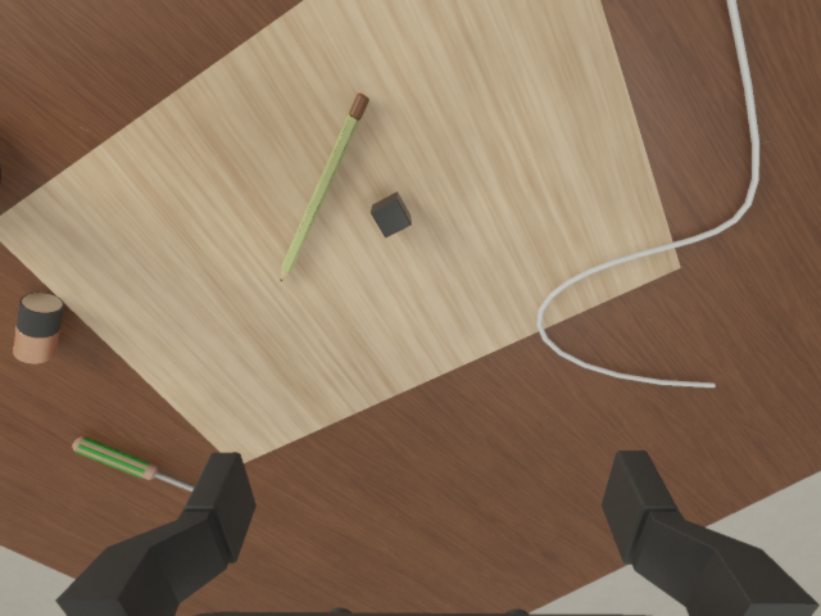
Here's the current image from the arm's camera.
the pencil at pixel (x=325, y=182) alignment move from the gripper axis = Left by 6.5 cm / up by 3.2 cm
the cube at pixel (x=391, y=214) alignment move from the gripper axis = Left by 2.1 cm / up by 1.4 cm
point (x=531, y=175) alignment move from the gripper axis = Right by 7.3 cm / up by 3.4 cm
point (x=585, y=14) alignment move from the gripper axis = Right by 9.3 cm / up by 12.6 cm
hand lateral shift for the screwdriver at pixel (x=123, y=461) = Left by 27.3 cm
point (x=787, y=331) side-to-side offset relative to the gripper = Right by 29.7 cm
